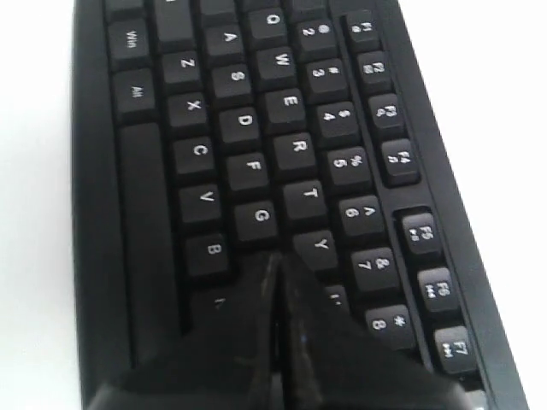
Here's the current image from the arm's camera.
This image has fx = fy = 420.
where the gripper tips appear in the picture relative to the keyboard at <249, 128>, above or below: below
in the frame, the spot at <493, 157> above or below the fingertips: above
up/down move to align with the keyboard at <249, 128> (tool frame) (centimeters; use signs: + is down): -3.9
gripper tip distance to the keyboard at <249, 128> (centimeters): 7.1
